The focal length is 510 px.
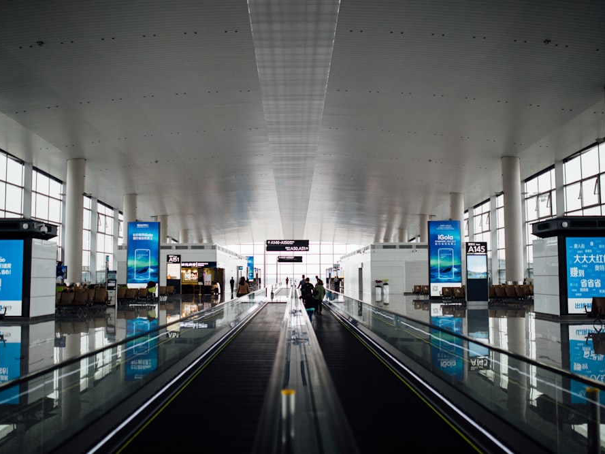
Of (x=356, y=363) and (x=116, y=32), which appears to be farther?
(x=116, y=32)

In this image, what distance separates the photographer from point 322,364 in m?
4.93

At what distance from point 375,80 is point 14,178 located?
23273mm

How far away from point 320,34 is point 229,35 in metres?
2.82

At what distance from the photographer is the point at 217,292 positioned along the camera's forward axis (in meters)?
37.2

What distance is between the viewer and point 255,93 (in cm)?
1960

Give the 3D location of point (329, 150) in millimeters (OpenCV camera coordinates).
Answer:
(1478, -4258, 28578)

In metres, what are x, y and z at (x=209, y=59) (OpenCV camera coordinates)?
(-3.02, -5.47, 16.64)

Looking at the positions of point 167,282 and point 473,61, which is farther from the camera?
point 167,282

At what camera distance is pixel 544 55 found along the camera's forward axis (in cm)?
1608

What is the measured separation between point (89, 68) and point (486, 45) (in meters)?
12.6

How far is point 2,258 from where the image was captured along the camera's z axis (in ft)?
49.8

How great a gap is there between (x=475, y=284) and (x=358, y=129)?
355 inches

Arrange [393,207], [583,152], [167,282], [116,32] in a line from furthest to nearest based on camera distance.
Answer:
1. [393,207]
2. [167,282]
3. [583,152]
4. [116,32]

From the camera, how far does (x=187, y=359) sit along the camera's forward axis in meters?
9.30

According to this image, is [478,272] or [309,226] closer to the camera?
[478,272]

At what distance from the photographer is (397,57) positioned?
1659 centimetres

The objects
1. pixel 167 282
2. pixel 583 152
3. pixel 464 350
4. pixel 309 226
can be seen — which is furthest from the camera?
pixel 309 226

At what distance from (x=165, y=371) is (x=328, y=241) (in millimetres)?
70950

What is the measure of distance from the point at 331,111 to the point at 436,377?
16102 mm

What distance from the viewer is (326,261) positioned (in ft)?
261

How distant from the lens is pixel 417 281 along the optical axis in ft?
129

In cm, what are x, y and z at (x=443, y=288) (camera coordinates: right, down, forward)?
(714, 311, 2606)
